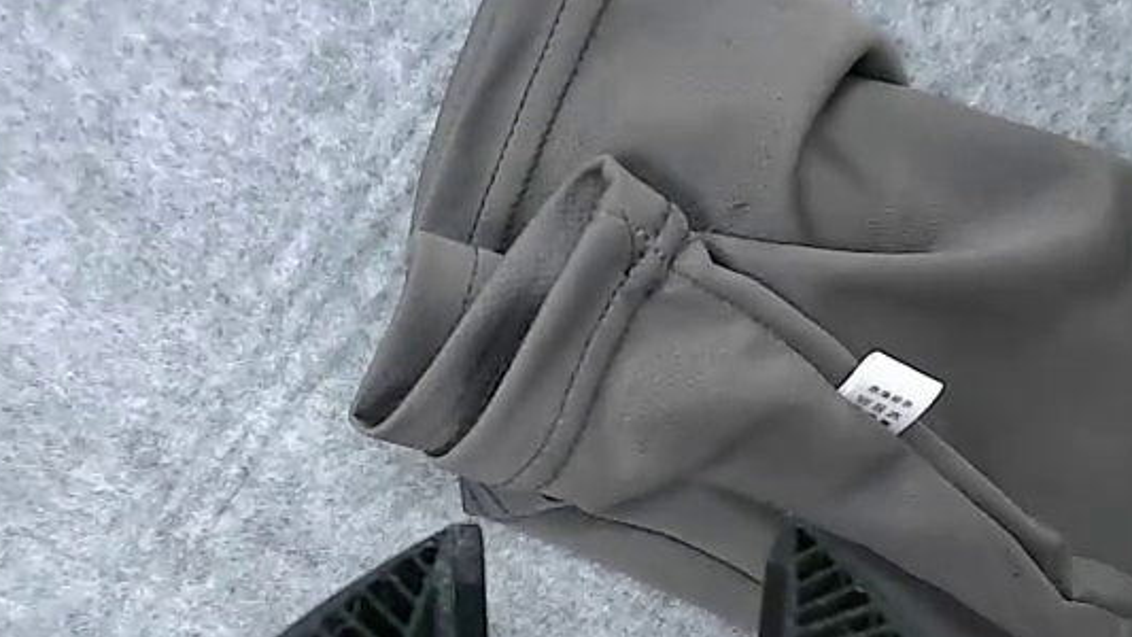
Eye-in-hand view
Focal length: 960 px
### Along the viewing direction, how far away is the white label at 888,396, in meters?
It's 0.177 meters away.

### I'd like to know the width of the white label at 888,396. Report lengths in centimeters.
Approximately 1.1 centimeters.

